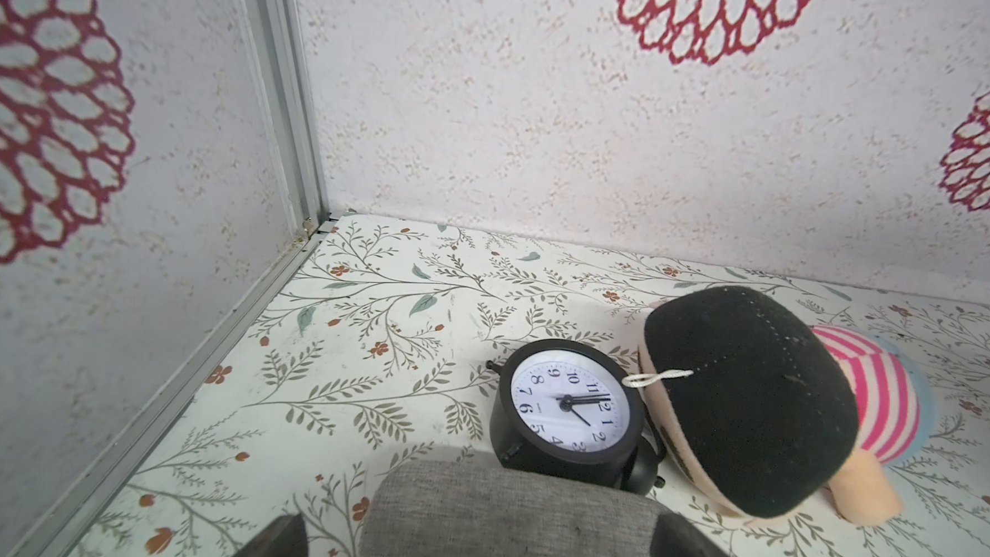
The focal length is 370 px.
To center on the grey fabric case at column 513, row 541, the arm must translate right.
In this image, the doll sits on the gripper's right.
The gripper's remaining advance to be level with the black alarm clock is 10.9 centimetres.
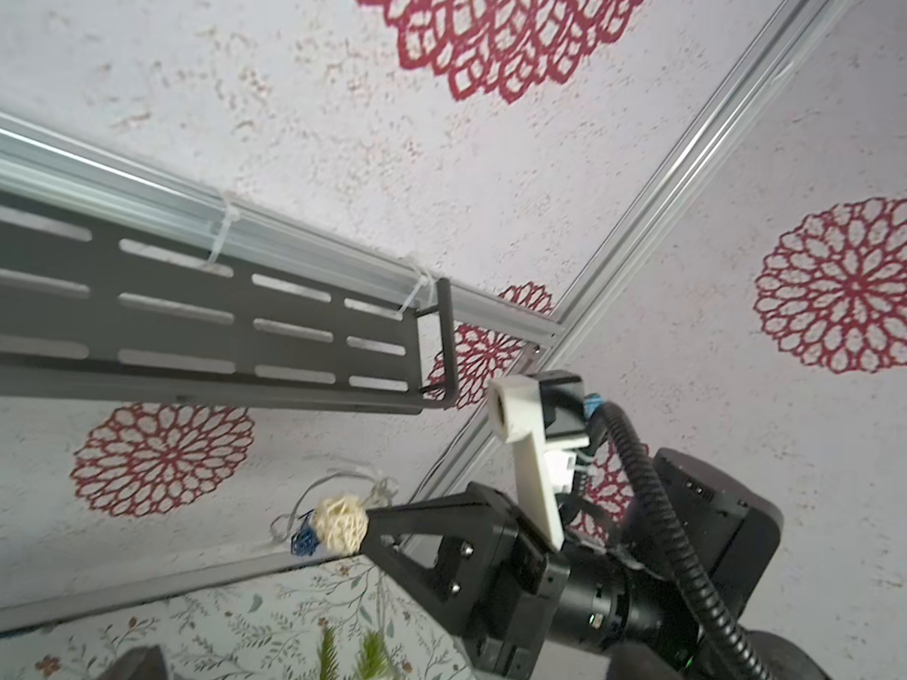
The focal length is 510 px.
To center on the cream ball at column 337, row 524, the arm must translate left.
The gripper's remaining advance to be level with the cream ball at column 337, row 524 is 14.2 centimetres.
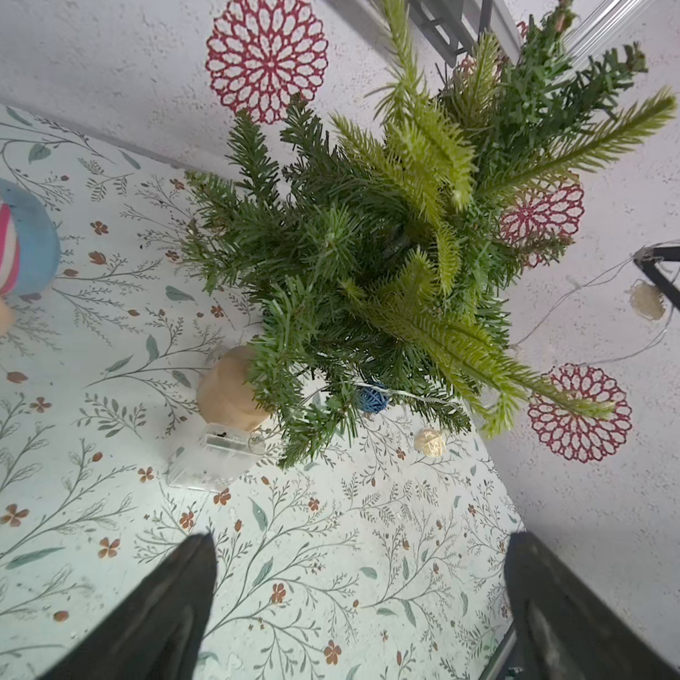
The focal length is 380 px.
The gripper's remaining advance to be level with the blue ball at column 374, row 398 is 19.8 centimetres.
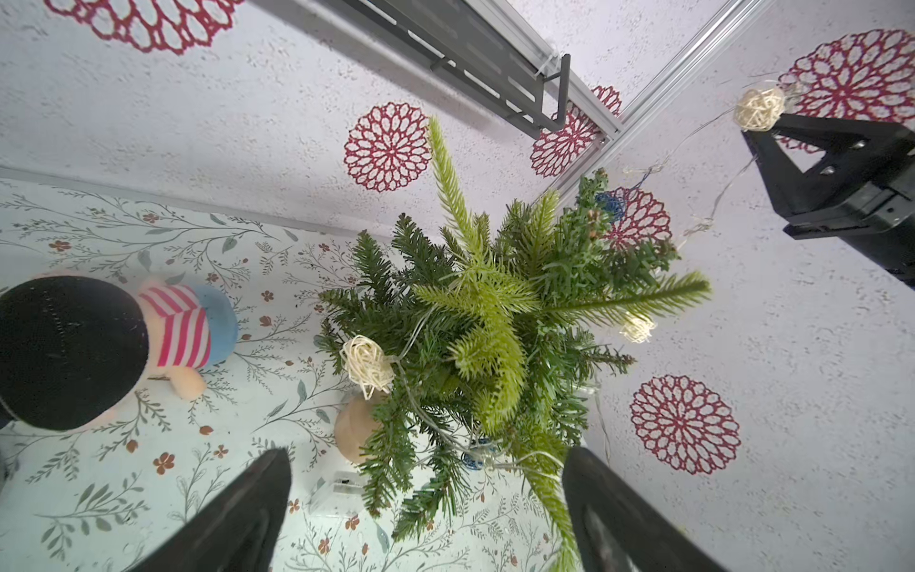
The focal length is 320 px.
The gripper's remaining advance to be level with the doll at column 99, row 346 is 14.4 centimetres.
